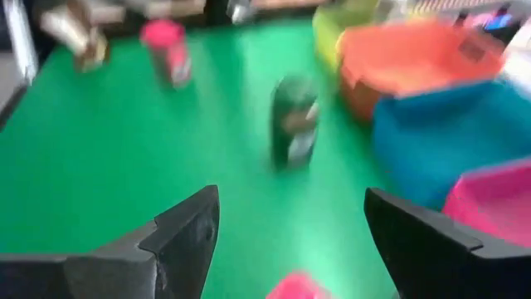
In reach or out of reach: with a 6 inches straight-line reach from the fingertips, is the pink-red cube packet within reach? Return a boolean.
True
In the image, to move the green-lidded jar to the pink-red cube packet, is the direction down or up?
Down
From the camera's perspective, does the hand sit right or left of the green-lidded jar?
Left
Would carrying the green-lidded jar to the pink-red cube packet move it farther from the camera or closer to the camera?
Closer
